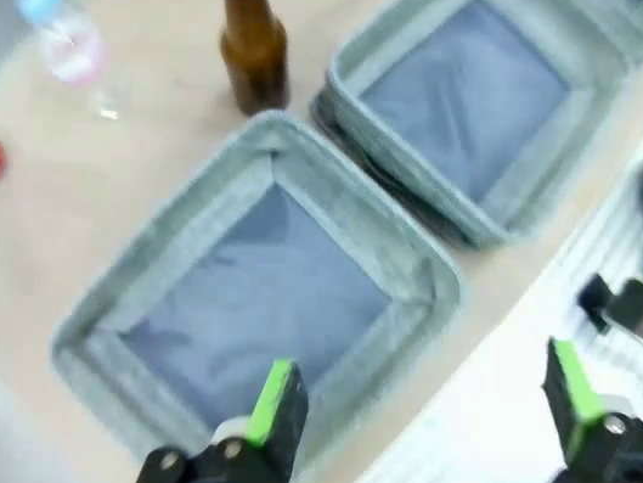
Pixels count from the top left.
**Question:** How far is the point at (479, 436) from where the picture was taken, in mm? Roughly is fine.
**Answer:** Looking through the camera, the point at (479, 436) is about 526 mm away.

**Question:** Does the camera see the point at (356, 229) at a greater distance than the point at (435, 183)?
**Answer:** yes

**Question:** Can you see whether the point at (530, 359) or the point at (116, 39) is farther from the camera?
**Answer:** Comparing the point at (116, 39) and the point at (530, 359), the more distant object is the point at (530, 359).

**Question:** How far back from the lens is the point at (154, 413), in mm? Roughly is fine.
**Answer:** In camera coordinates, the point at (154, 413) has a depth of 358 mm.

